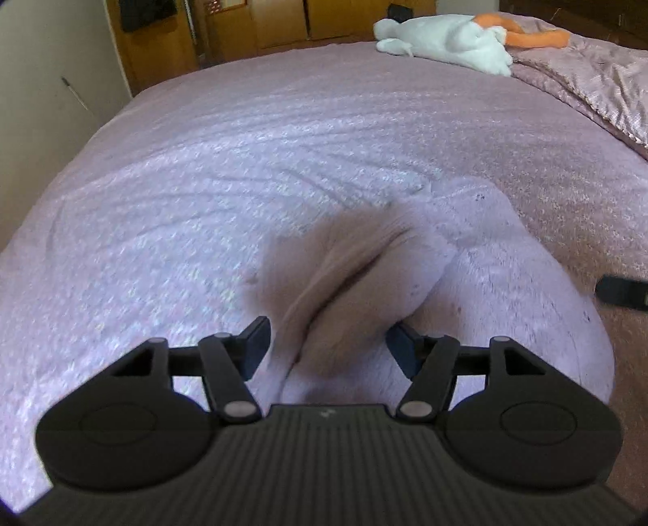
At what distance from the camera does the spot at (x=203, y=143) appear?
~42.6cm

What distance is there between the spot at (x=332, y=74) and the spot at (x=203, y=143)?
~41.5cm

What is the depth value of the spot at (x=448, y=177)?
~32.3cm

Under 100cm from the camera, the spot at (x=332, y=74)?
yes

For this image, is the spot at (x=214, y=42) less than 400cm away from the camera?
yes

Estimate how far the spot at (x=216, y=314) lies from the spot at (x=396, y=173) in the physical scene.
~24.3cm

